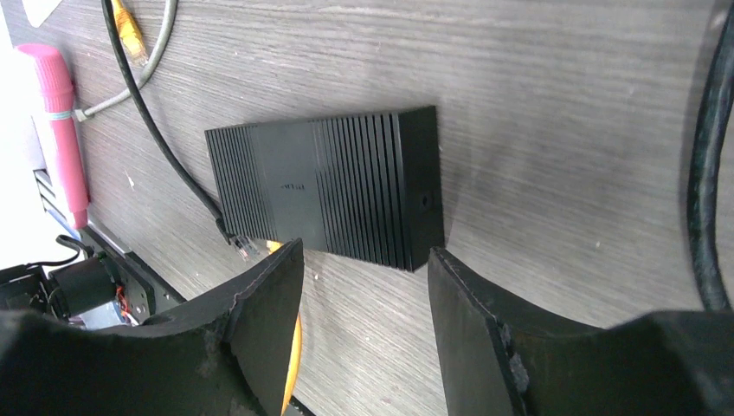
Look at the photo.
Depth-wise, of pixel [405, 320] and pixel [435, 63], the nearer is pixel [435, 63].
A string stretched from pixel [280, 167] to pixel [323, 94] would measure 4.4cm.
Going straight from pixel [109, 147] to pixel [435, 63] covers 39.1cm.
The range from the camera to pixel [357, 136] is 15.3cm.
